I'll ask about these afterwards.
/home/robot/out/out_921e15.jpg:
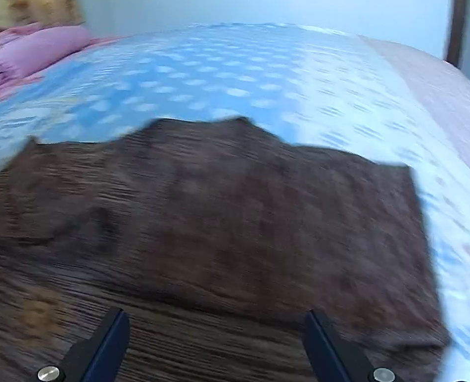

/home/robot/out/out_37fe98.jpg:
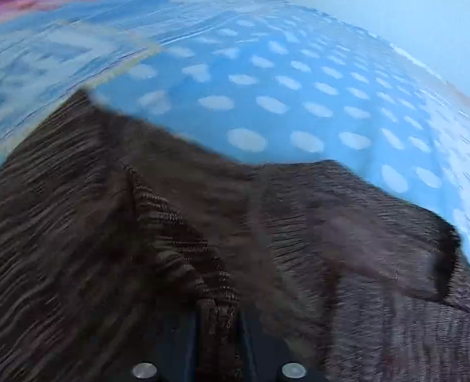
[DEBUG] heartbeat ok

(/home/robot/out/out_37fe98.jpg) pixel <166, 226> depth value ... 14.3 cm
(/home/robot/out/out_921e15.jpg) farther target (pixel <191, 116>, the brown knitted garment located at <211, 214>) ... pixel <191, 116>
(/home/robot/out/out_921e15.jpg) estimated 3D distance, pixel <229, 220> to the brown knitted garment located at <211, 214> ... 1.5 cm
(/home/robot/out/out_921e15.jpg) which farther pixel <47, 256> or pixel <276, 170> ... pixel <276, 170>
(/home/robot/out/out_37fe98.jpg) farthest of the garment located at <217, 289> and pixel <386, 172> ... pixel <386, 172>
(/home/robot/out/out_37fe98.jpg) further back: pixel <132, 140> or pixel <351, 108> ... pixel <351, 108>
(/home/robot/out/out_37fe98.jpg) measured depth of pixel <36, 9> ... 43.7 cm
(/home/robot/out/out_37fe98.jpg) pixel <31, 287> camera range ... 10.6 cm
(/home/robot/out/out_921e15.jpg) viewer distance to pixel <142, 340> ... 14.3 cm
